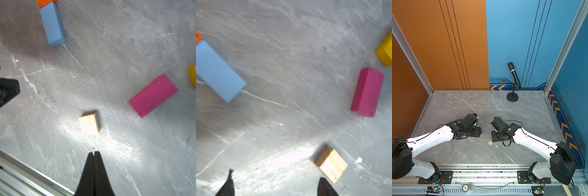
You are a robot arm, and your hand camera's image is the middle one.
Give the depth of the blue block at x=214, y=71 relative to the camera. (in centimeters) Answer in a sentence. In camera coordinates, the blue block at x=214, y=71 has a depth of 15.0 centimetres.
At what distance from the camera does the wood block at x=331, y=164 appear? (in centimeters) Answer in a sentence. From the viewpoint of this photo, the wood block at x=331, y=164 is 19.7 centimetres away.
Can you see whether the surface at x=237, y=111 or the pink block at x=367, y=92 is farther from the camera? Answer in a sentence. Of the surface at x=237, y=111 and the pink block at x=367, y=92, the one with the larger depth is the pink block at x=367, y=92.
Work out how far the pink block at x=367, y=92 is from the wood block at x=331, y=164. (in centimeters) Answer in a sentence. As the crow flies, the pink block at x=367, y=92 to the wood block at x=331, y=164 is 10.3 centimetres.
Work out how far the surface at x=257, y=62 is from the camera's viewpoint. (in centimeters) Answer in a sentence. Along the camera's viewing axis, the surface at x=257, y=62 is 17.9 centimetres out.
